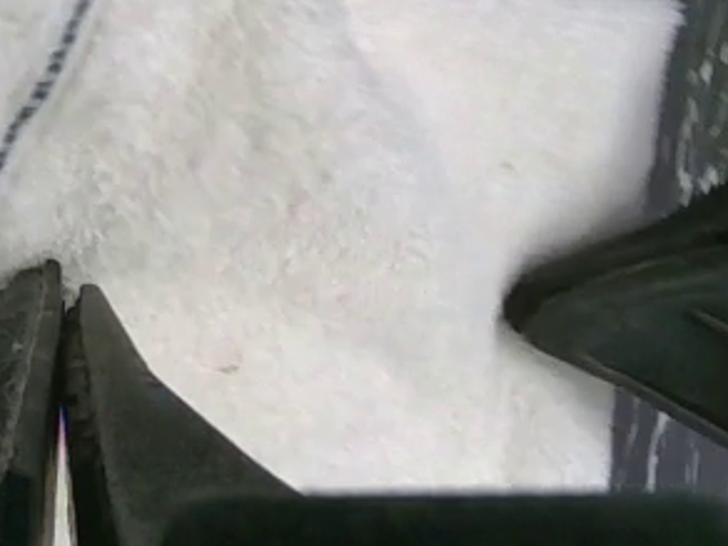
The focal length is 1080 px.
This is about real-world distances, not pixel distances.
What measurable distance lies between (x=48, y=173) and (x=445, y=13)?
0.100 m

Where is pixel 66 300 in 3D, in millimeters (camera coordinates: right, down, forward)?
(-40, 4, 143)

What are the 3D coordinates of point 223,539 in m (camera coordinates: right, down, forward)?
(-0.005, 0.008, 0.035)

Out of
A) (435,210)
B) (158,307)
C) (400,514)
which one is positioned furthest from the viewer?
(435,210)

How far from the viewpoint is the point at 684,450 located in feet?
1.655

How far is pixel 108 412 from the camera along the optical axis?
97 mm

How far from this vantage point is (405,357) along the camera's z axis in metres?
0.224

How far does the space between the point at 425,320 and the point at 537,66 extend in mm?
60

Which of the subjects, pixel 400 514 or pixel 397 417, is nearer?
pixel 400 514

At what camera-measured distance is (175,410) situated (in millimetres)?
100

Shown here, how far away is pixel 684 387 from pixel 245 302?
14.2 cm

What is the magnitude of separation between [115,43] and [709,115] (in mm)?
328

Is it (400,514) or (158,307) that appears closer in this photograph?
(400,514)

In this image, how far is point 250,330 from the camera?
17.9cm

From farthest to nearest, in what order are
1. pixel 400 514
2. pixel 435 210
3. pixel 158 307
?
pixel 435 210, pixel 158 307, pixel 400 514

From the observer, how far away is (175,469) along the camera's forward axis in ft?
0.285

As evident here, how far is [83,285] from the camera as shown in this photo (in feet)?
0.470

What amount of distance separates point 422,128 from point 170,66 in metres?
0.075

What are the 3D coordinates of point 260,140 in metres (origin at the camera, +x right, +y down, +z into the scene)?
(-0.016, -0.020, 0.166)

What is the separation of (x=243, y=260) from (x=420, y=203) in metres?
0.051

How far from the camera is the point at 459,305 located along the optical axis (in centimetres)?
23.8

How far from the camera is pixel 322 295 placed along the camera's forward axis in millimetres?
193
